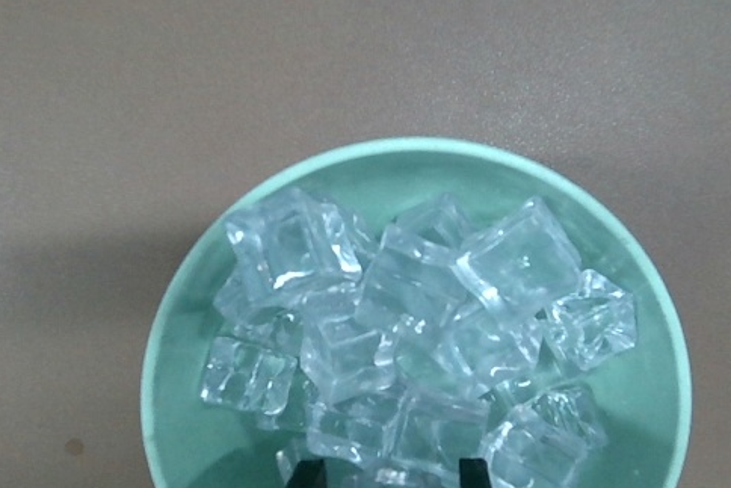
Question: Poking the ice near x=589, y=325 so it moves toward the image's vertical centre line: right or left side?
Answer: right

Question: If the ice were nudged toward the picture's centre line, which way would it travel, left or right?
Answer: left

